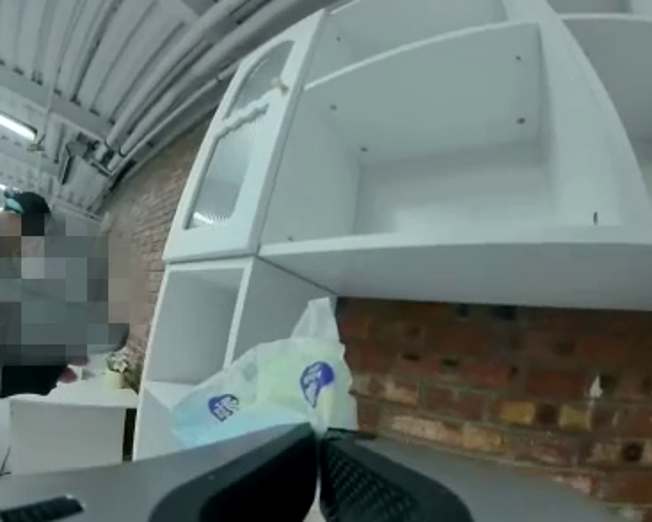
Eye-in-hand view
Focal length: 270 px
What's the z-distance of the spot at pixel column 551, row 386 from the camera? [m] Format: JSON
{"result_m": 0.34}
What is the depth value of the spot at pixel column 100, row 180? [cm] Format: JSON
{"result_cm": 275}
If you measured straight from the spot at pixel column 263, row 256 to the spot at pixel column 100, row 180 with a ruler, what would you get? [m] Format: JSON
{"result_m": 3.80}
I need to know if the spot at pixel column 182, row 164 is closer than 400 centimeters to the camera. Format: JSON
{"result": true}
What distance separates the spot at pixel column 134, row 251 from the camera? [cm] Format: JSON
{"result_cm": 161}
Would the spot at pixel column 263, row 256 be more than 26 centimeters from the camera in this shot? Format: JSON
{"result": true}
